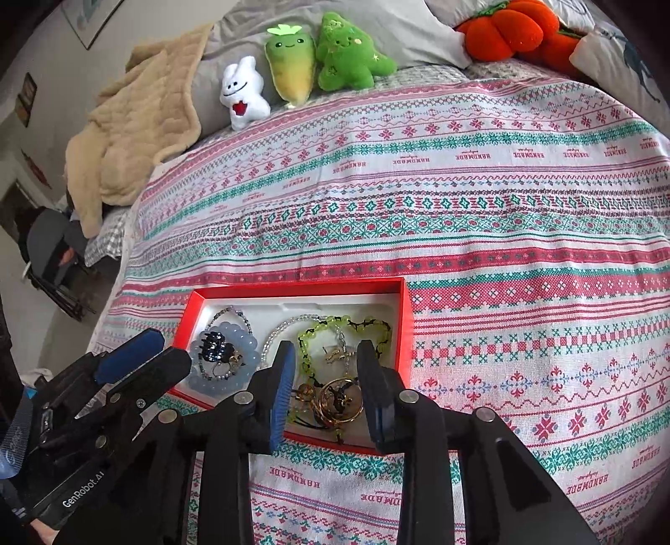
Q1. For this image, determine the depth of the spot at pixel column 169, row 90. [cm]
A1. Approx. 52.4 cm

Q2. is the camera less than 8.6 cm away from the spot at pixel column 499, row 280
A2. No

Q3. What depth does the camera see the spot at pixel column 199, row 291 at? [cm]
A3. Approx. 20.8 cm

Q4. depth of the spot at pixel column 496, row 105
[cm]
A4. Approx. 21.8 cm

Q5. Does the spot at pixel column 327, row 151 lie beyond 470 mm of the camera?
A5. No

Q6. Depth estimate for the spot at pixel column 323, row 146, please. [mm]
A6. Approx. 305 mm

